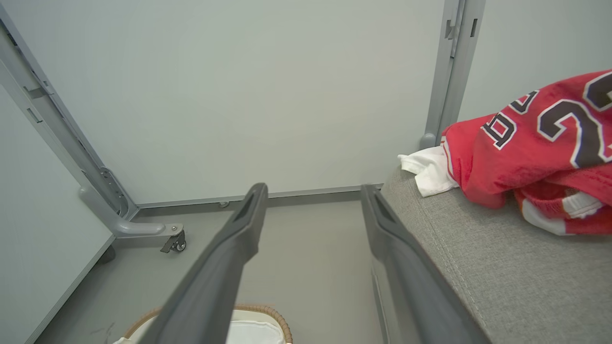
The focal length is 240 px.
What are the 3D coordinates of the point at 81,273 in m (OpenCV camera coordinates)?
(-0.577, 0.262, 0.571)

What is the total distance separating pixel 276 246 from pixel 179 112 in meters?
0.450

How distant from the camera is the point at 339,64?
53.5cm

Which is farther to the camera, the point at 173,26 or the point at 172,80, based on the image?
the point at 172,80

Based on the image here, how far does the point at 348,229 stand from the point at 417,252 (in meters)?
0.643

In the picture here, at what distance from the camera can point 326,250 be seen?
64.2 centimetres

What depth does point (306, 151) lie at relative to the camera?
66.3 centimetres

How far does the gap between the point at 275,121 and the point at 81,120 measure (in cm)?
53.6

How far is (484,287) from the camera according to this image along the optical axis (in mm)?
198

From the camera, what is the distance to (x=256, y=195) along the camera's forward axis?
0.331 ft

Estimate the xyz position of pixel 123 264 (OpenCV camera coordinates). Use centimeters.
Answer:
(-55.4, 28.1, 68.8)

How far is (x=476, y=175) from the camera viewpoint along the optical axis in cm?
23.6

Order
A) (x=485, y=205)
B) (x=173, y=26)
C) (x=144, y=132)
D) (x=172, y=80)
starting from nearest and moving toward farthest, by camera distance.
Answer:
(x=485, y=205), (x=173, y=26), (x=172, y=80), (x=144, y=132)

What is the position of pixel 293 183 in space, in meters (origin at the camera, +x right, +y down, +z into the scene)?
(-0.037, 0.038, 0.730)

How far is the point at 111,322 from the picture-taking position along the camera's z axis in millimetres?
546

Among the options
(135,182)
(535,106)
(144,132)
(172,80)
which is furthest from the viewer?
(135,182)

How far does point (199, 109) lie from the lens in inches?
23.53

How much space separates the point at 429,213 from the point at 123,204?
89.7 centimetres

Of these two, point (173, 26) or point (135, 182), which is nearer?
point (173, 26)

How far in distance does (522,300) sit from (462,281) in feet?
0.147

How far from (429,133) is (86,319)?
1.012 m

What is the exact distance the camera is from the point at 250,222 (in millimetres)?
86

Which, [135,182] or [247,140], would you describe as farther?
[135,182]
